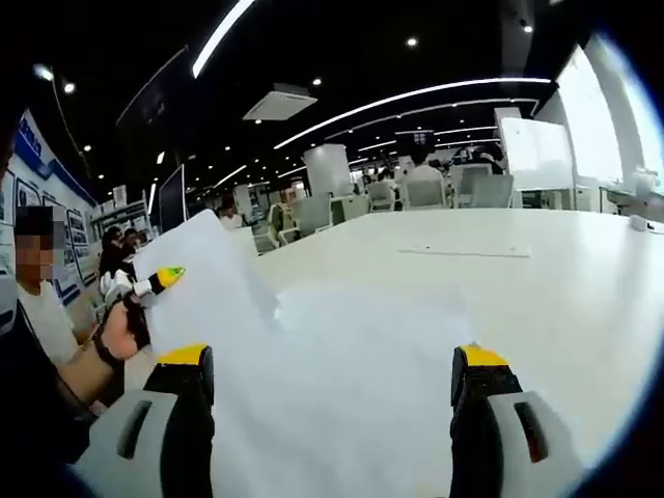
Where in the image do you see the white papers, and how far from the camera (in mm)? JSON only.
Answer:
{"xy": [311, 363], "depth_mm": 208}

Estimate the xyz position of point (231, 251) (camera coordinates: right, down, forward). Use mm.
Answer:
(-179, 0, 362)

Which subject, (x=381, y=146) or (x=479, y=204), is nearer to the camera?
(x=479, y=204)

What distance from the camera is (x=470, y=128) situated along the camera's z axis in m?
4.57

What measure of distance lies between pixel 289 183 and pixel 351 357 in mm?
5686

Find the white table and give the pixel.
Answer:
[540, 280]

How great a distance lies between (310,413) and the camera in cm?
14.4

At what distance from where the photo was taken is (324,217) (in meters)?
2.59

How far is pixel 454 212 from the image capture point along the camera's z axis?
0.83 meters

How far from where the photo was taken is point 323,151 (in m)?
5.64

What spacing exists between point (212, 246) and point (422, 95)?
17.031 feet

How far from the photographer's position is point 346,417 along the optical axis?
135 millimetres

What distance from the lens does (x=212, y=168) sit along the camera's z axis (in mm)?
4972

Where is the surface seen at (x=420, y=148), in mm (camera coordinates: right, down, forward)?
(1238, -1443, 2645)

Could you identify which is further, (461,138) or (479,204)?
(461,138)

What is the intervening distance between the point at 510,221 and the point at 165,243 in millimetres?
937

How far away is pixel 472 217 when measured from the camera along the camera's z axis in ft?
2.23

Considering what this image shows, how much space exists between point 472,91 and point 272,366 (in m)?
5.59

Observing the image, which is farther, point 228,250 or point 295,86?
point 295,86
